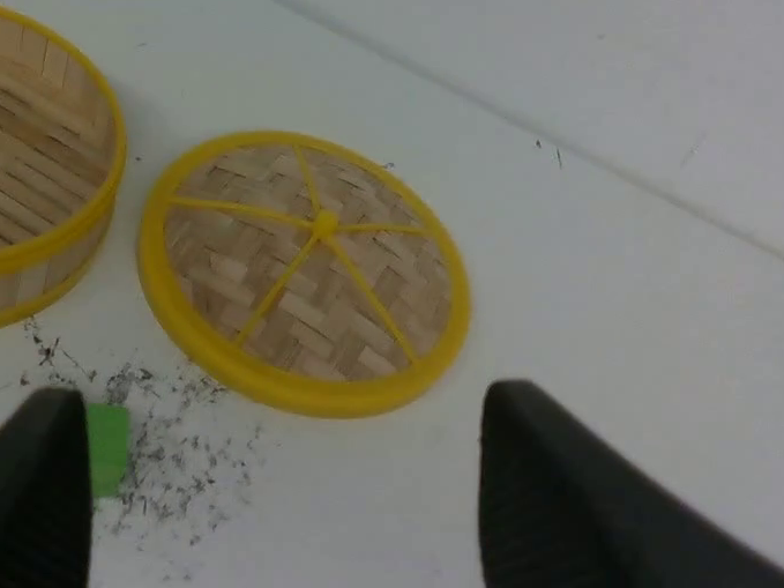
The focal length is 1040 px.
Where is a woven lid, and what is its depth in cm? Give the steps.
Pixel: (303, 268)
Endpoints: (151, 195), (455, 354)
Apparent span = sqrt((455 - 151)^2 + (354 - 195)^2) = 343 px
Actual span ≈ 21.1 cm
Depth = focal length * actual span / apparent span = 1040 * 21.1 / 343 = 64.0 cm
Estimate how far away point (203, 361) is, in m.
0.596
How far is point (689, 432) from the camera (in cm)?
66.2
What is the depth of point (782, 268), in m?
0.797
